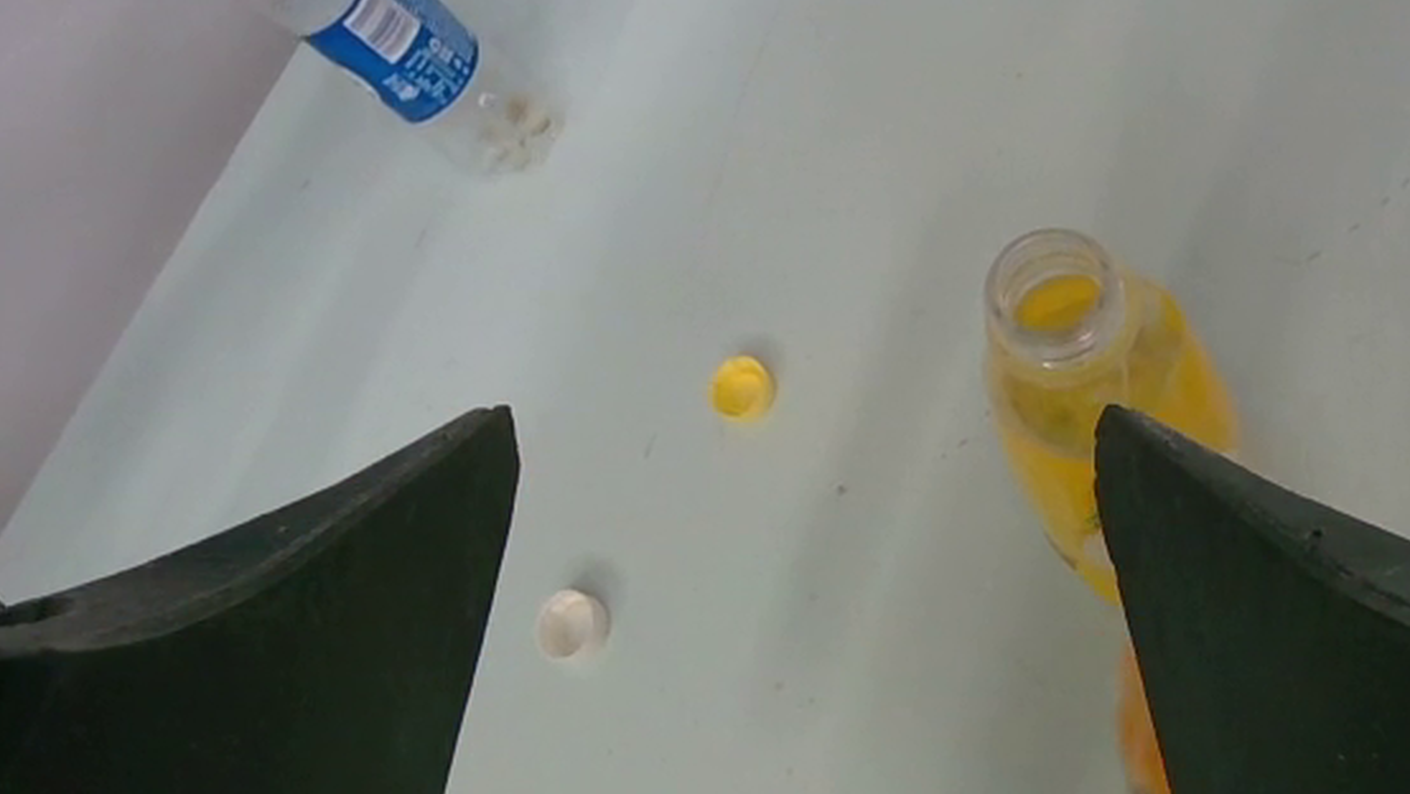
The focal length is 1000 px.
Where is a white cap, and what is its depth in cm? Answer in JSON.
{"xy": [576, 622], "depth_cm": 45.6}
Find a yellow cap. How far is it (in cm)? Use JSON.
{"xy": [744, 388], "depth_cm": 47.0}
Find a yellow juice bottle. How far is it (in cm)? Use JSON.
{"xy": [1085, 337], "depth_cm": 19.5}
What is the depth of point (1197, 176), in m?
0.42
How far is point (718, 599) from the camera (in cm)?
43.8
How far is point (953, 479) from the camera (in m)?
0.42
